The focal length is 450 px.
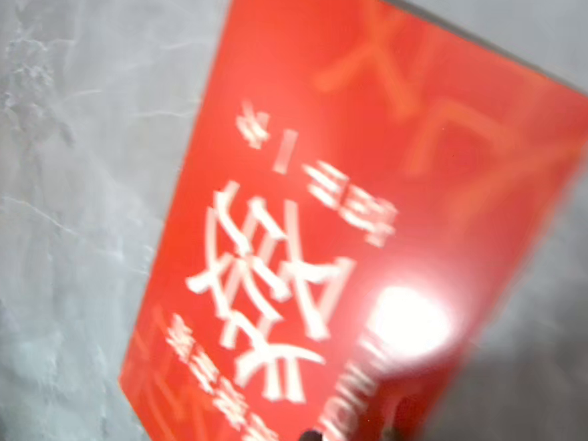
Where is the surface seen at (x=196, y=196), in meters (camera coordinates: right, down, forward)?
(-0.027, -0.007, 0.134)

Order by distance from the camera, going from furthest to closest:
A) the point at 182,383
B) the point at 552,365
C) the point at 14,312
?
the point at 14,312 → the point at 182,383 → the point at 552,365

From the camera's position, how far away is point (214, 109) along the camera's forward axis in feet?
0.414

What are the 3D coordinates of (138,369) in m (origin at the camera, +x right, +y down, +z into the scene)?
(-0.051, 0.047, 0.162)

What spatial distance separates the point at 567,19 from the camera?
0.224 ft

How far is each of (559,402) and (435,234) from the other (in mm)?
35

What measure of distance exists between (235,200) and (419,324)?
58 millimetres

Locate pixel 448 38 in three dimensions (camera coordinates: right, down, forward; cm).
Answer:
(3.0, -3.3, 8.2)

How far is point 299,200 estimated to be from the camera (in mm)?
108

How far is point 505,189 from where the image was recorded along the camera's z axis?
7.7 centimetres

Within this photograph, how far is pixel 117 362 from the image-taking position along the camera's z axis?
0.172 metres

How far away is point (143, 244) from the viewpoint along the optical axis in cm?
15.5

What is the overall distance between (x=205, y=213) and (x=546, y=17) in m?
0.096

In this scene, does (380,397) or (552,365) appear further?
(380,397)

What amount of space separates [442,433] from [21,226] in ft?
0.658

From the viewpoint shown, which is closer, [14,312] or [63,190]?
[63,190]

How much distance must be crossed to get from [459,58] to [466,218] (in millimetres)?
28

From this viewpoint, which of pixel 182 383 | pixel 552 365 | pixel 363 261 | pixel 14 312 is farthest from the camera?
pixel 14 312

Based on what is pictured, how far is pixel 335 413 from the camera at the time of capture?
0.107m

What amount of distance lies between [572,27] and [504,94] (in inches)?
0.57

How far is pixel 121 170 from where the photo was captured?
6.30 inches

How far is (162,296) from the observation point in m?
0.149

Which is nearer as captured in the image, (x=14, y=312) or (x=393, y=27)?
(x=393, y=27)
